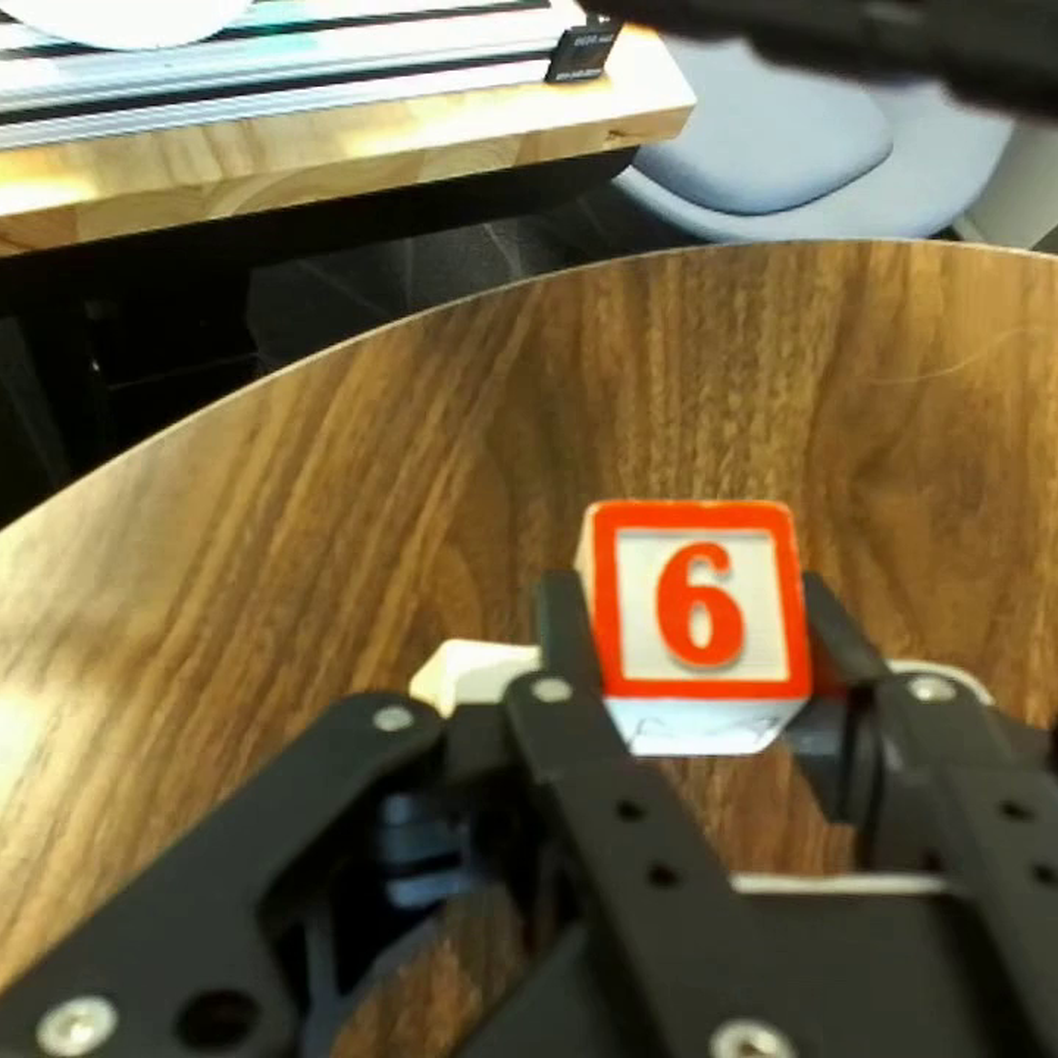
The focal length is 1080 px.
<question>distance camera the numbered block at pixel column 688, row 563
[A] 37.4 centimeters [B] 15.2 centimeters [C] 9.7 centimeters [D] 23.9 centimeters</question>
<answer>B</answer>
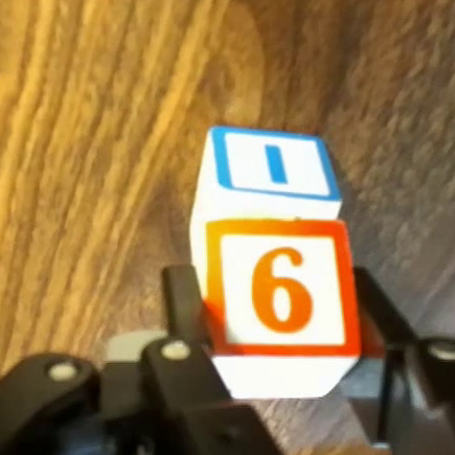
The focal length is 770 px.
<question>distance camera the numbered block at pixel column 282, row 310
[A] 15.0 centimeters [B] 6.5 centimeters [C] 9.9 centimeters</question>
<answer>A</answer>
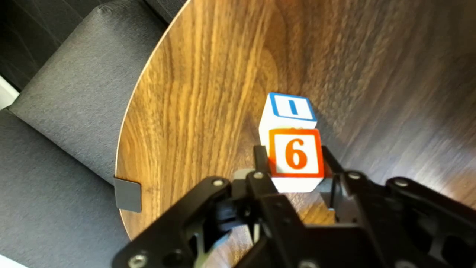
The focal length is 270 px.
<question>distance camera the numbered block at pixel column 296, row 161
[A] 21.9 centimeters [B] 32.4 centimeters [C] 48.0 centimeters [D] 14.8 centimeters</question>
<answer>D</answer>
